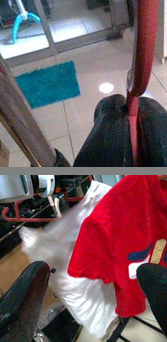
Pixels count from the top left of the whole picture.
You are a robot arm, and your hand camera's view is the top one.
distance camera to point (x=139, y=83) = 0.067 m
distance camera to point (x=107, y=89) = 1.194 m
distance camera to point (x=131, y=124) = 0.076 m
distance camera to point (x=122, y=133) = 0.066 m
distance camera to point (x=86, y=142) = 0.068 m
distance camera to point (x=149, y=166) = 0.062 m
